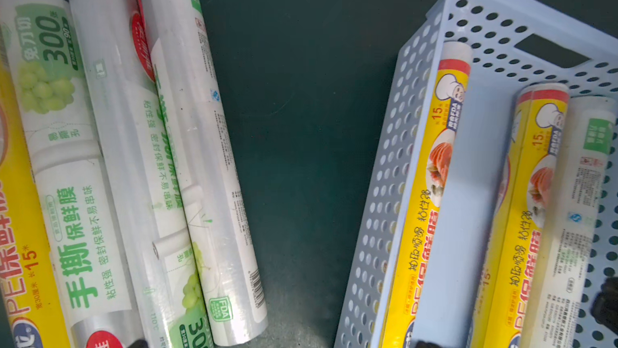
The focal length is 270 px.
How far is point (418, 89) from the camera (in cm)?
21.9
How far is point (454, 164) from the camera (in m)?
0.292
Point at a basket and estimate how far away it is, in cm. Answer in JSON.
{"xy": [482, 14], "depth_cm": 22.3}
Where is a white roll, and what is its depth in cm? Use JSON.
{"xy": [186, 83], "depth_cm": 20.4}
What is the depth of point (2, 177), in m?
0.191
